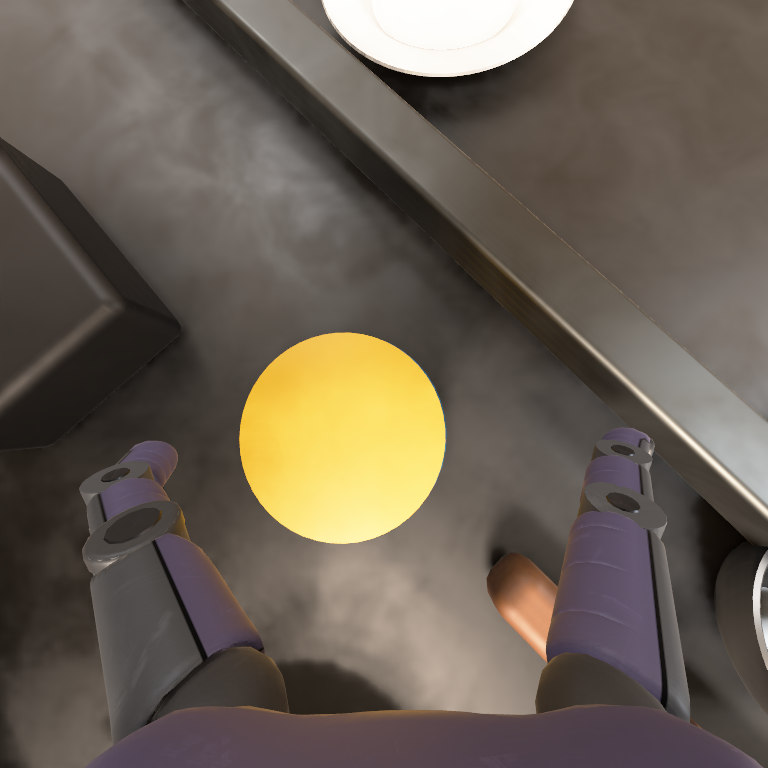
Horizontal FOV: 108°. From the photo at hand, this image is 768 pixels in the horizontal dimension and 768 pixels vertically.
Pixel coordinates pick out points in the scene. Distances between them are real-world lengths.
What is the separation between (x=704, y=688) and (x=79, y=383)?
384 mm

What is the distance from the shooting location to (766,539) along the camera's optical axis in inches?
5.06

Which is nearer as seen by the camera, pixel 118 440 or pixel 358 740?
pixel 358 740

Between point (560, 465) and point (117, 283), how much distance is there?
27.3 cm

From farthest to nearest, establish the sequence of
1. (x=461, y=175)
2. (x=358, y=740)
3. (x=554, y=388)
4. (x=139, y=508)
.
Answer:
(x=554, y=388)
(x=461, y=175)
(x=139, y=508)
(x=358, y=740)

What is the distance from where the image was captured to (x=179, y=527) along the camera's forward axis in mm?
73

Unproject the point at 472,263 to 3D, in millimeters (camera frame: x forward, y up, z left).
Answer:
(154, 68, -50)

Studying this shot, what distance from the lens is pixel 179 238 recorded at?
0.644ft

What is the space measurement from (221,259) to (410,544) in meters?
0.23

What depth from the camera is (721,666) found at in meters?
0.15

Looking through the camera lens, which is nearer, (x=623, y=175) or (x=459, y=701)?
(x=459, y=701)

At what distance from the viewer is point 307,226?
0.629 feet

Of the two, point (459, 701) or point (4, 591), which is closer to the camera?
point (459, 701)

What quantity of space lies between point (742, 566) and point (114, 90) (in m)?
0.51

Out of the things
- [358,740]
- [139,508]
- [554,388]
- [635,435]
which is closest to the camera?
[358,740]

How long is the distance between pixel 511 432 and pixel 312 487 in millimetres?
120

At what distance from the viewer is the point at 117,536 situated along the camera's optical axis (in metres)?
0.07

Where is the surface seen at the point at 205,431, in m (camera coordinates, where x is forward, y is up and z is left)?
(0.179, -0.031, 0.116)

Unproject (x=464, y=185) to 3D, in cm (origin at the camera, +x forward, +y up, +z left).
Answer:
(14.3, 10.4, -4.2)

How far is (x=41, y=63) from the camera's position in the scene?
0.727ft

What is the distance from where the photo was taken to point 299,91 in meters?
0.17

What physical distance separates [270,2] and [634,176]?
0.25 m

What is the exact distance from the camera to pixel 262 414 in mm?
142
